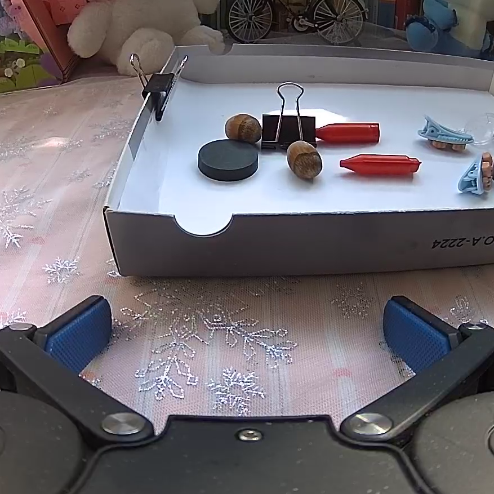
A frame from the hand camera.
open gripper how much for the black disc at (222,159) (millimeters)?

32 millimeters

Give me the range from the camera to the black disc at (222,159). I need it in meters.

0.228 meters

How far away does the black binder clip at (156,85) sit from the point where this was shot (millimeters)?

251 millimeters

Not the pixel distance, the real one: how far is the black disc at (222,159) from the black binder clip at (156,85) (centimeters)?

6.9 centimeters

